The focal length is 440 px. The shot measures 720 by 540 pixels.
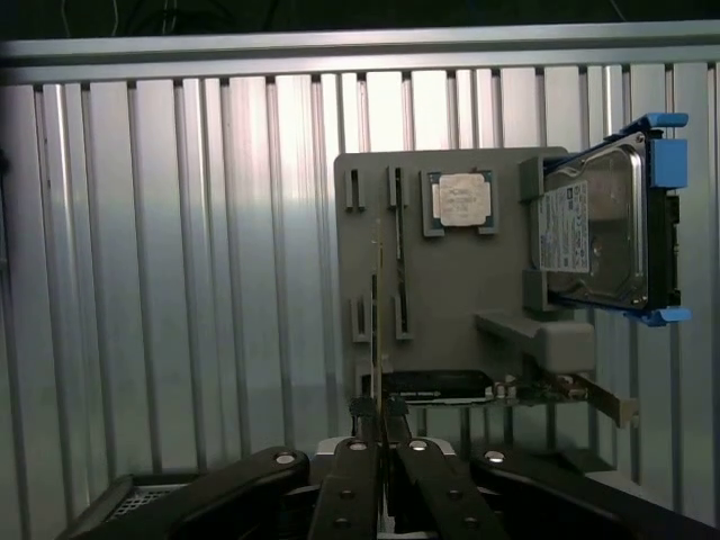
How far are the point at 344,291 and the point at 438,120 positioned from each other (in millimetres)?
172

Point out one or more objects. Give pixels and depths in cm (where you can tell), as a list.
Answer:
- holder [450,291]: 38.7 cm
- ram [378,326]
- square silver processor chip [464,201]: 37.1 cm
- hard drive [596,225]: 28.2 cm

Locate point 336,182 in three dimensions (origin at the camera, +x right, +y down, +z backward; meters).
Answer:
(-0.019, -0.079, -0.378)

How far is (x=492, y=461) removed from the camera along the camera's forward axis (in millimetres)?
99

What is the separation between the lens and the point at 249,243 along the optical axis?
0.388 m

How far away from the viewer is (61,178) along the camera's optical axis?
383 mm

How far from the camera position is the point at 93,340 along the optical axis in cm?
38.7

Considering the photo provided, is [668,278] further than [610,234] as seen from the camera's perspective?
No

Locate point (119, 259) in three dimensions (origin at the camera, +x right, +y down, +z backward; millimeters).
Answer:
(-209, -14, -385)

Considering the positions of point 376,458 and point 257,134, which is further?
point 257,134

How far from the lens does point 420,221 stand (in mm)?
382

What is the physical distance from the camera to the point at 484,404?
1.039 ft

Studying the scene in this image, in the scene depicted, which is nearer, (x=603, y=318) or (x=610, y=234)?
(x=610, y=234)

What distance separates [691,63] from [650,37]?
4.4 centimetres

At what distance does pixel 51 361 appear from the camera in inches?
15.21

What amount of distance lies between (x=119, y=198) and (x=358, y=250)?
213mm

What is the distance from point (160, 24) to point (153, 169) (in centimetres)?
106.3

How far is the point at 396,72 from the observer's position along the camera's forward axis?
0.390m
